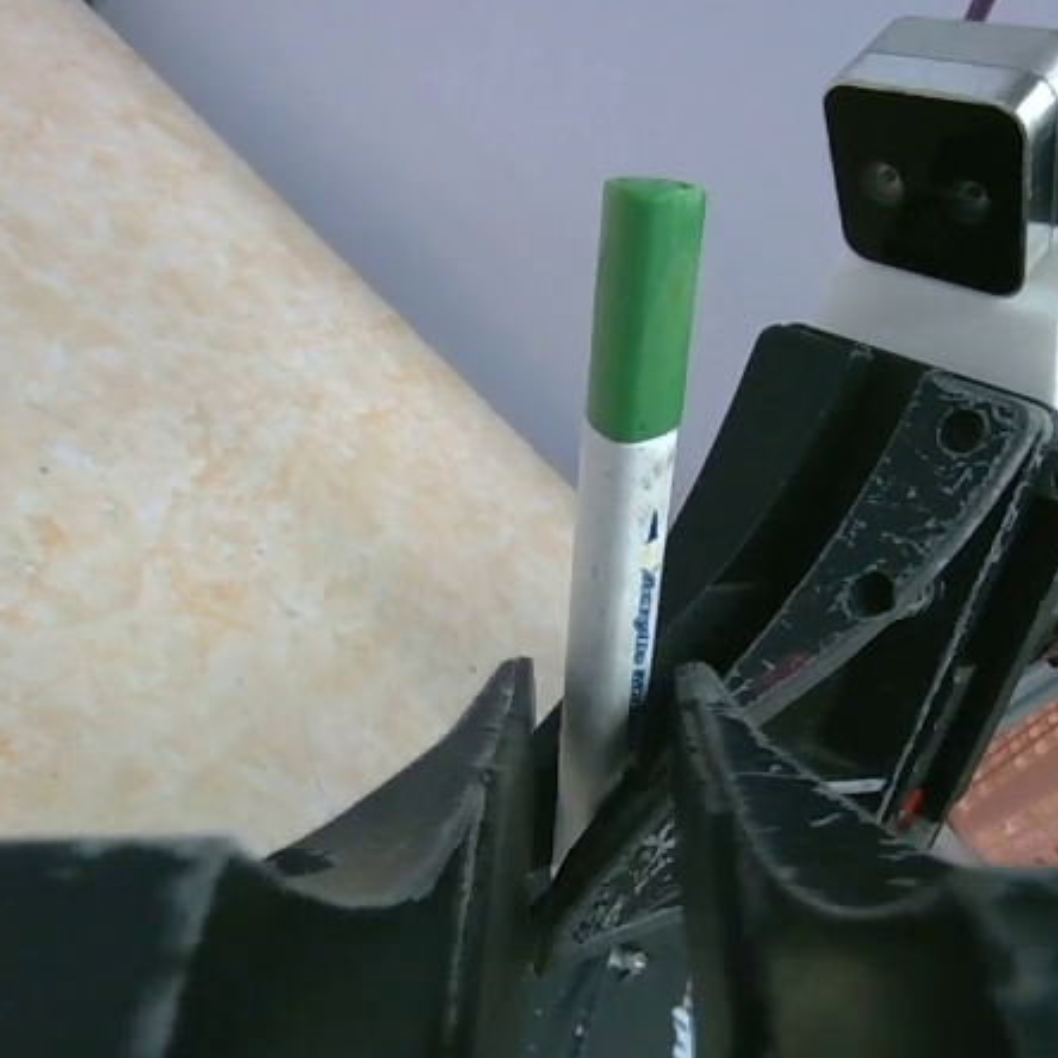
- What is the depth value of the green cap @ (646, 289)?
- I'd estimate 4.2 in.
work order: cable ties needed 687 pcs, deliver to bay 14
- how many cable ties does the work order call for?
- the work order calls for 687 pcs of cable ties.
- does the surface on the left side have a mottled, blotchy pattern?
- yes, it's mottled
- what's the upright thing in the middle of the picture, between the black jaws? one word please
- marker
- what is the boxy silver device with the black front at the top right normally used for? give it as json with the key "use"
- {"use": "capturing images"}
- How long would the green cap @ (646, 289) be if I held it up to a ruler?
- 1.2 in or so.
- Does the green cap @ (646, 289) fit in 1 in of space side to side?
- Yes
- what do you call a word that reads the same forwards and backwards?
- a palindrome
